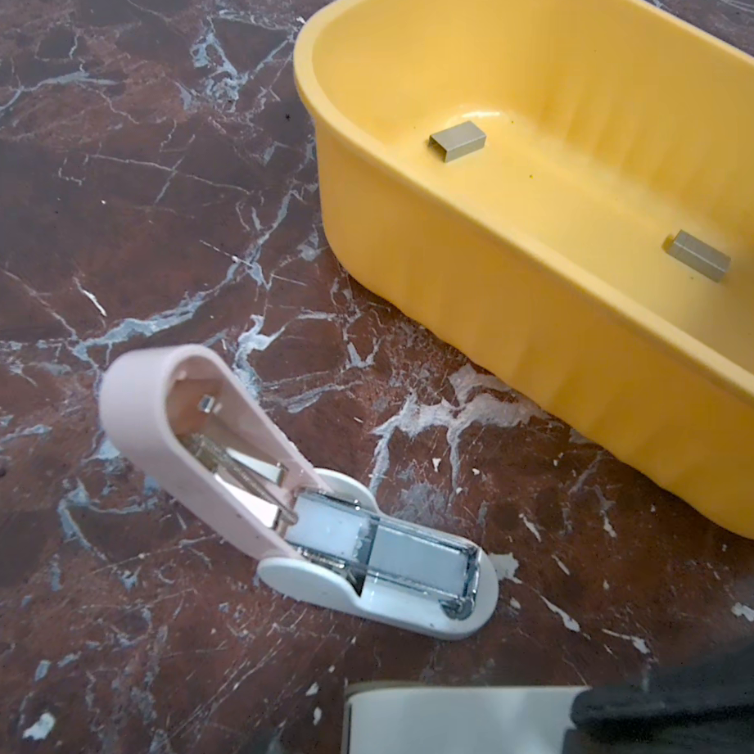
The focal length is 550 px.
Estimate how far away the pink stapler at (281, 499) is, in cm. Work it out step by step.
True size ~ 10.7 cm
Opposite edges: (107, 371), (467, 635)
Size in the image = sqrt((467 - 107)**2 + (635 - 371)**2) = 446 px
Distance from the camera = focal length * true size / size in the image = 550 * 10.7 / 446 = 13.2 cm
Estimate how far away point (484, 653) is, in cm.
16.0
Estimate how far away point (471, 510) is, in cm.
18.1
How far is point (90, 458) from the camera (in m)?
0.167
